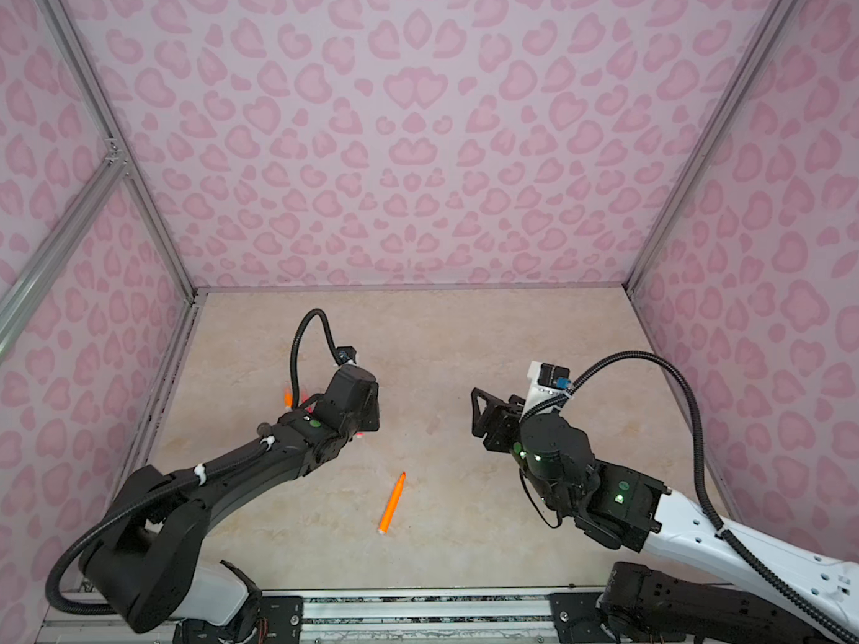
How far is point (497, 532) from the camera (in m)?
0.841
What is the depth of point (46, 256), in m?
0.735
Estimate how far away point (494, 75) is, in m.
0.872
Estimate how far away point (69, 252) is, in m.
0.772
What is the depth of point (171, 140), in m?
0.954
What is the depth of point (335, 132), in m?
0.950
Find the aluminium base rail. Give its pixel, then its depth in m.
(493, 616), 0.761 m
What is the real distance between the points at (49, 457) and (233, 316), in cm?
51.0
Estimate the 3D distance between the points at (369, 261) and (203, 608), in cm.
84.0
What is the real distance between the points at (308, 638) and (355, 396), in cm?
40.7
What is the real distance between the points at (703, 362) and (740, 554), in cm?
66.5
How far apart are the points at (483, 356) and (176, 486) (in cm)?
76.9
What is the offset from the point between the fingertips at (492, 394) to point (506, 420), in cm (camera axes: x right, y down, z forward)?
-0.6, 2.0, -10.8
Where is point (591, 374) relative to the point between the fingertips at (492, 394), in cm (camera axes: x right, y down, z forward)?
9.8, -4.6, -13.6
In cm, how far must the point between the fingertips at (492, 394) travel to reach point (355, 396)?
22.3
